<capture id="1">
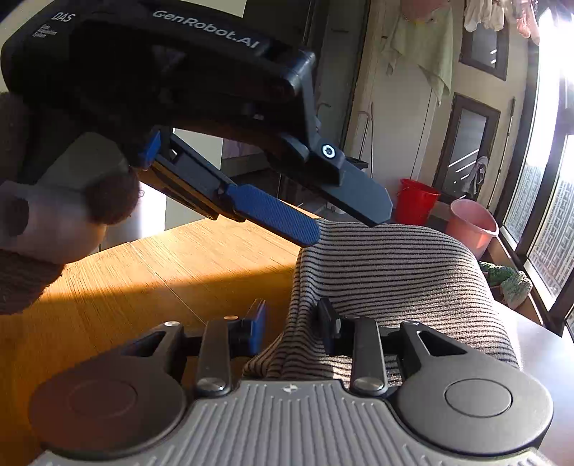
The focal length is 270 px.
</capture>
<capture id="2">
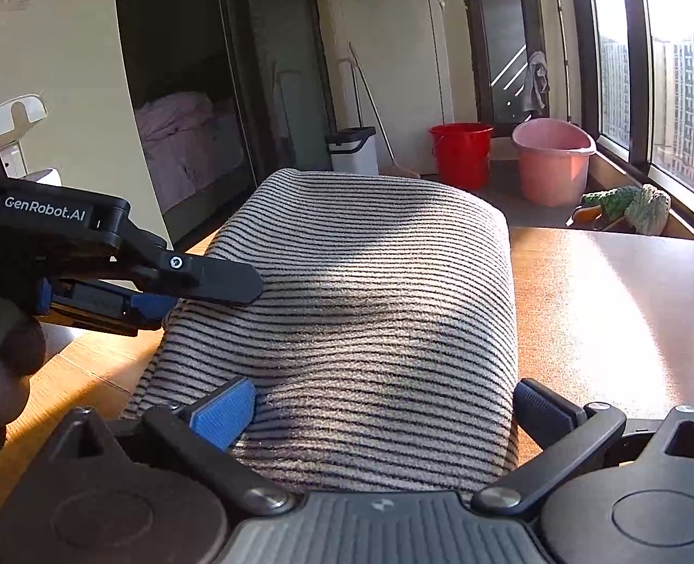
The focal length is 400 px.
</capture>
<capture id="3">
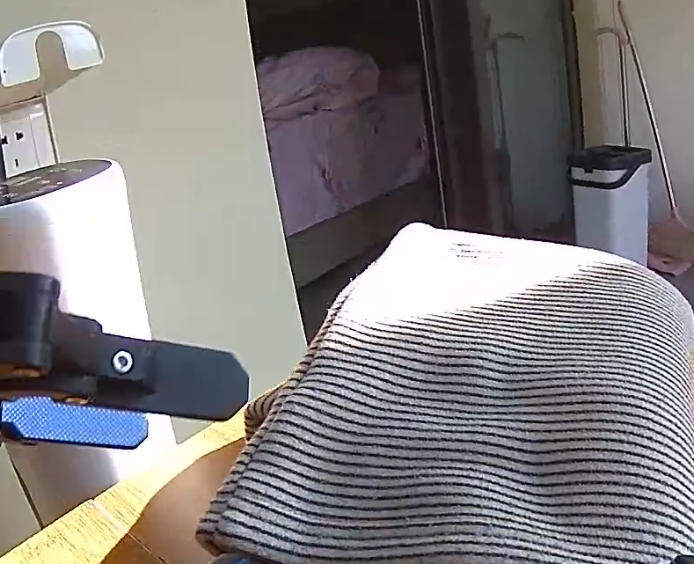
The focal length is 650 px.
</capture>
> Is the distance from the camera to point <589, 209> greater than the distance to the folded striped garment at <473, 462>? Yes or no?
yes
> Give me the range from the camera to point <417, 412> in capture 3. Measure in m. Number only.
0.21
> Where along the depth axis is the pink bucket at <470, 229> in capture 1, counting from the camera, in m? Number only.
1.48
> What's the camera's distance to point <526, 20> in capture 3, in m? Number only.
2.03
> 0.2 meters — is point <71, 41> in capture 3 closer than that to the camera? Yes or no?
no
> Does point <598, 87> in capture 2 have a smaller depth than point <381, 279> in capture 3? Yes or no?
no
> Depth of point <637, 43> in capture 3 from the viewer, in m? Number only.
1.92
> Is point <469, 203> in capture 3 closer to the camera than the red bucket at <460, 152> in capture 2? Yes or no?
yes
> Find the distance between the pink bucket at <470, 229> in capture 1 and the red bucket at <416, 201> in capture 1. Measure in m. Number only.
0.50
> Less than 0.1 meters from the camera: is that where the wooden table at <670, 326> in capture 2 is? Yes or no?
no
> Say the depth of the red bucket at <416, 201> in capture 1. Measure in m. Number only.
1.85
